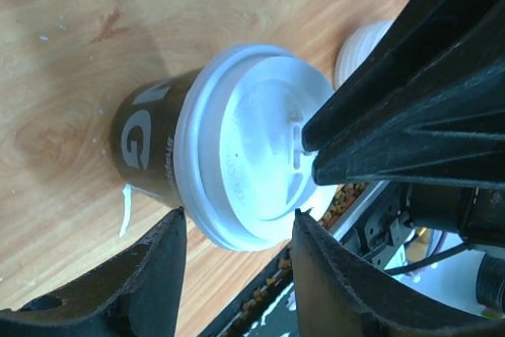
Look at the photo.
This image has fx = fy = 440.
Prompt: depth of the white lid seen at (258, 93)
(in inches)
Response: 6.6 inches

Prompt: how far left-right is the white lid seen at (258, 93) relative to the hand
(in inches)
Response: 0.3 inches right

